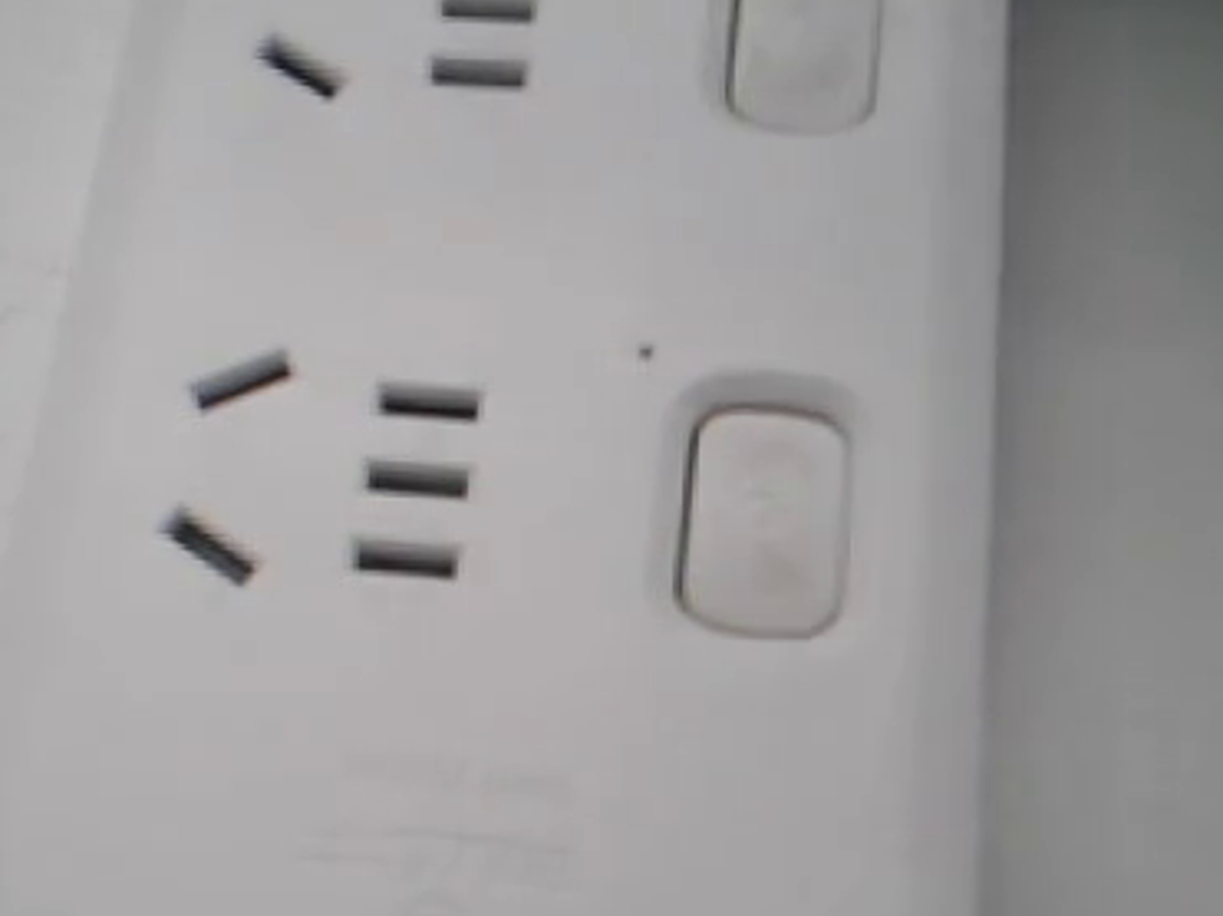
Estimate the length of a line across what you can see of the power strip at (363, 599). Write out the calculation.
Physical size ≈ 6.3 cm
Edge pixels: (7, 587), (979, 620)
Size in pixels = √((979 − 7)² + (620 − 587)²) = 973 px
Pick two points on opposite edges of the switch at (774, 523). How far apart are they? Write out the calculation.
Physical size ≈ 1.1 cm
Edge pixels: (686, 514), (849, 532)
Size in pixels = √((849 − 686)² + (532 − 514)²) = 164 px
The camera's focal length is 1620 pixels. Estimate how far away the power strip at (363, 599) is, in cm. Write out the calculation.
Depth = focal length × physical size ÷ size in pixels = 1620 × 6.3 ÷ 973 = 10.5 cm
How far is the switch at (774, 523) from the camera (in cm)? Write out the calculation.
Depth = focal length × physical size ÷ size in pixels = 1620 × 1.1 ÷ 164 = 10.9 cm
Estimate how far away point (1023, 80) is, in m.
0.161
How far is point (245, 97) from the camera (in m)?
0.120
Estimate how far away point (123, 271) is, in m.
0.116
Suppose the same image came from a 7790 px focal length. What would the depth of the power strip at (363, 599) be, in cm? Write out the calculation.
Depth = focal length × physical size ÷ size in pixels = 7790 × 6.3 ÷ 973 = 50.4 cm
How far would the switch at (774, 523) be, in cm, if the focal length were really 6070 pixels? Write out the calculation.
Depth = focal length × physical size ÷ size in pixels = 6070 × 1.1 ÷ 164 = 40.7 cm
